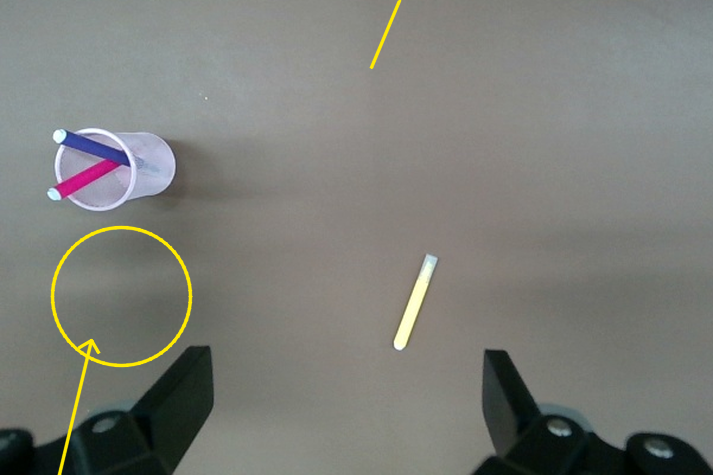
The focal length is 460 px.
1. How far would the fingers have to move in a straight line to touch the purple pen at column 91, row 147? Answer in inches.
17.3 inches.
